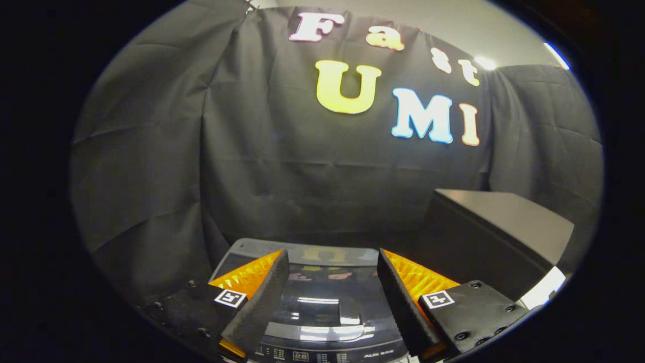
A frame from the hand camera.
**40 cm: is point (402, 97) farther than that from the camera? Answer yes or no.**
yes

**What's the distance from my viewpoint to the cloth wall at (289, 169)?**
80.6 cm

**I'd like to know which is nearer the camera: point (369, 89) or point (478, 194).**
point (478, 194)

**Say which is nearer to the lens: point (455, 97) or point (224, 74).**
point (224, 74)

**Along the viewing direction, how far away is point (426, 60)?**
72.6 cm

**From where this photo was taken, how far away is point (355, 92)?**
76.6 cm

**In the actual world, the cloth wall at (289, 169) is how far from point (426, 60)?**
108.7 cm

